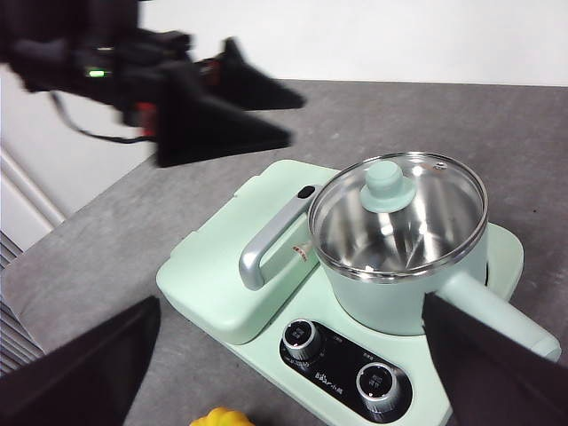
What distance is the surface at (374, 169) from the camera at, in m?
I'd say 0.340 m.
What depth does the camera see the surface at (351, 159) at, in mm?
About 684 mm.
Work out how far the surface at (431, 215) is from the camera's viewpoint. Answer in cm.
Somewhere near 35.9 cm.
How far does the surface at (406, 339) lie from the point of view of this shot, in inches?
The camera is 14.2 in from the surface at (406, 339).
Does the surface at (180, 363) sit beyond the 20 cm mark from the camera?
Yes
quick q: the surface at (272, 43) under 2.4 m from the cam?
Yes
